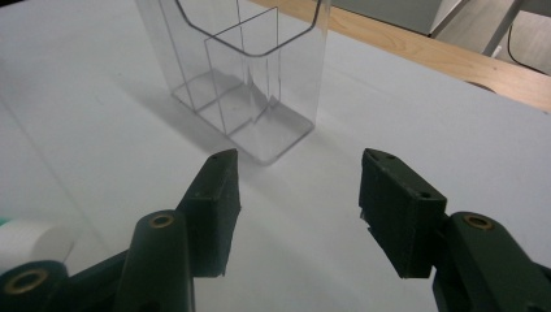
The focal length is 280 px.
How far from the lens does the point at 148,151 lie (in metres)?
0.21

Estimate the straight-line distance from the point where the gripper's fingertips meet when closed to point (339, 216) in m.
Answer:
0.07

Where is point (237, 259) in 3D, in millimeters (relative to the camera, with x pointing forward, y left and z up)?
(159, 21, -58)

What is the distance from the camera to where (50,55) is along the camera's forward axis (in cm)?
30.8

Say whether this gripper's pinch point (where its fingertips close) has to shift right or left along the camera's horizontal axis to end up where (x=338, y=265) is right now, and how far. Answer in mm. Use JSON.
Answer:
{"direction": "right", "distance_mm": 26}

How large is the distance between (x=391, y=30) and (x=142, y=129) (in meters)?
0.33

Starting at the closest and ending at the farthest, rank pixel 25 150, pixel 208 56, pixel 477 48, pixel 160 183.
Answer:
pixel 208 56 → pixel 160 183 → pixel 25 150 → pixel 477 48

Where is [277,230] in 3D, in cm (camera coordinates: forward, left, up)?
(17.0, -0.2, -4.4)

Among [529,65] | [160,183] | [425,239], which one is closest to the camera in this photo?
[425,239]

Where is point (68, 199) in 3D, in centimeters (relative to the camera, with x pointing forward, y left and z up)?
(18.8, 13.8, -2.9)

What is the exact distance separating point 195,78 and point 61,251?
0.442 ft

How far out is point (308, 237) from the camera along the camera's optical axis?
6.55 inches

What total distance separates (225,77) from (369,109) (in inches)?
5.05

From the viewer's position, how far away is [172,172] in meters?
0.20

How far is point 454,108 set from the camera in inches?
9.28

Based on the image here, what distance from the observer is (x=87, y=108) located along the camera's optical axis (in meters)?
0.25

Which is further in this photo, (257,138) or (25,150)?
(25,150)

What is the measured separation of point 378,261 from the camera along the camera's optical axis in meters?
0.16

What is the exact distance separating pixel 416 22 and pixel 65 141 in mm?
1681

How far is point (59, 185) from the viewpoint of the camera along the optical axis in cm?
19.6

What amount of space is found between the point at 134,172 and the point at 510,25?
5.329 ft

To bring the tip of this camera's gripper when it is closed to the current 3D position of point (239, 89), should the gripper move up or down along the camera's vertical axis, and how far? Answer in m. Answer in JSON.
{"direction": "up", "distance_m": 0.049}

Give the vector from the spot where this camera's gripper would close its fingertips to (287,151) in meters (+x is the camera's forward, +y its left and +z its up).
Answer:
(0.098, -0.001, 0.012)

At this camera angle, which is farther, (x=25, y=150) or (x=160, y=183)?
(x=25, y=150)

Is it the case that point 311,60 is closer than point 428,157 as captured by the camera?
Yes

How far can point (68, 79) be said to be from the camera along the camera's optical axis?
0.914ft

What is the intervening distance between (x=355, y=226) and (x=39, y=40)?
0.40 metres
